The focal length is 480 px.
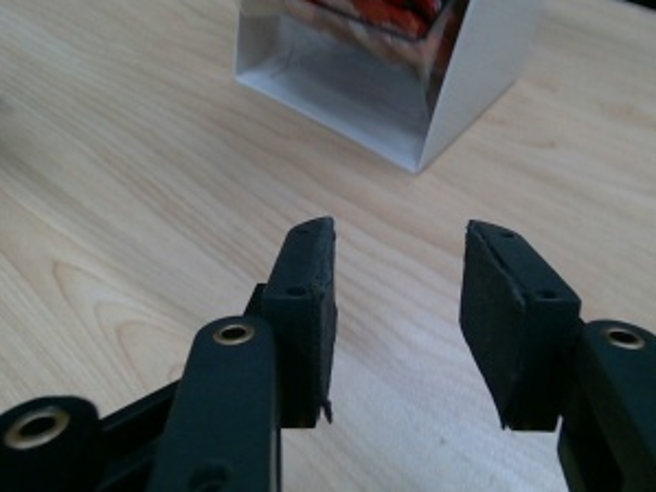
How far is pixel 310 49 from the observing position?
0.316 meters

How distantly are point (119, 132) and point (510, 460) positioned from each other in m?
0.246

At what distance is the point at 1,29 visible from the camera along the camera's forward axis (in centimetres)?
33.5

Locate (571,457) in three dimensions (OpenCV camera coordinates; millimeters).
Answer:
(37, 32, 70)

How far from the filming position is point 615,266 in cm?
21.0

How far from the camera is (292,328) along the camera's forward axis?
0.250 feet

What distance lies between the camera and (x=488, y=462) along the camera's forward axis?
0.158 m

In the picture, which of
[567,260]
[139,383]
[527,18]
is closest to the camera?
[139,383]

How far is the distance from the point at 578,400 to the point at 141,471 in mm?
63

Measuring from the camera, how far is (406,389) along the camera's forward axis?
0.174 m

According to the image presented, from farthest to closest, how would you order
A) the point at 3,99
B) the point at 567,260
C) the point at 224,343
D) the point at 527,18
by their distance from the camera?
1. the point at 3,99
2. the point at 527,18
3. the point at 567,260
4. the point at 224,343

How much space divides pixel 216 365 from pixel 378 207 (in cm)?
17.5

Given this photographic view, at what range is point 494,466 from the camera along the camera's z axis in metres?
0.157

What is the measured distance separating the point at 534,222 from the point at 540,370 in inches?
6.68

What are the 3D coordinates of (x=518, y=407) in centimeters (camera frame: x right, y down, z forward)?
(3.2, 2.7, 7.8)

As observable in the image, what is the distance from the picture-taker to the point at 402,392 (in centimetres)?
17.3

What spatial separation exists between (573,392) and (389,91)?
251 millimetres

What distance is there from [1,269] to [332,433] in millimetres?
154

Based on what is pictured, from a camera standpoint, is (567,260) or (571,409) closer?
(571,409)

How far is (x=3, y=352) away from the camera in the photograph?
18.4 centimetres

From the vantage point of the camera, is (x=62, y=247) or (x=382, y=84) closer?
(x=62, y=247)

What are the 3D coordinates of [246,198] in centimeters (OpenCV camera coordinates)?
(-3.9, -2.3, 23.6)

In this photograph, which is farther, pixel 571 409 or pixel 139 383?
pixel 139 383
